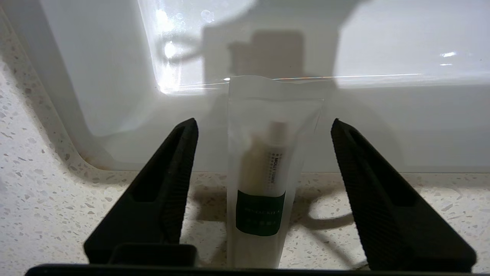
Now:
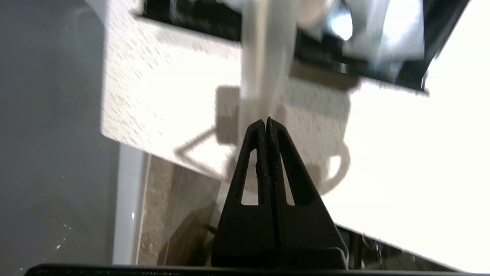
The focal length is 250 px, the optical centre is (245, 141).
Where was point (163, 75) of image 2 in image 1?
out of view
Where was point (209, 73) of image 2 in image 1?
out of view
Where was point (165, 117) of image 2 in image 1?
out of view
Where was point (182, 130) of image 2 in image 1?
out of view
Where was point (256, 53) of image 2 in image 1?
out of view
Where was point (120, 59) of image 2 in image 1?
out of view
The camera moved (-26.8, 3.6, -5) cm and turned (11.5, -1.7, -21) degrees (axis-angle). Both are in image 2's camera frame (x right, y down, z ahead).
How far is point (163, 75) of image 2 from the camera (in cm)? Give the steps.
In image 1: out of view, so can't triangulate
Depth ≈ 24.6 cm
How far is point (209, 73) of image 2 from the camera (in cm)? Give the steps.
In image 1: out of view, so can't triangulate
Depth ≈ 23.4 cm
